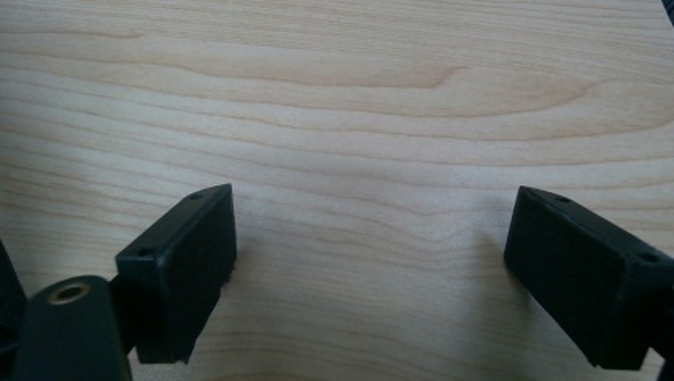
Kindly provide the distance between the surface at <406, 197> and the surface at <124, 26>. Tell me briefly.
Answer:
Straight line: 142 mm.
Kindly provide the distance between the surface at <547, 289> and the surface at <104, 289>. Tell me briefly.
Answer:
Straight line: 89 mm.
Kindly provide the distance between the surface at <364, 277> and the surface at <650, 215>. Tell me briefly.
Answer:
Straight line: 96 mm.
Which is closer to the camera if you compare the surface at <124, 26> and the surface at <104, 289>? Answer in a sentence.
Answer:
It looks like the surface at <104, 289> is nearer.
Is the surface at <364, 277> less than 200 mm out from the lens? (Y/N)
Answer:
Y
From where this photo was taken, how far away is the surface at <547, 289>? Tell me briefly.
Answer:
Around 77 mm.
Tell me the distance between the camera and the surface at <488, 364>. Answer in a sentence.
Answer:
Its depth is about 94 mm.
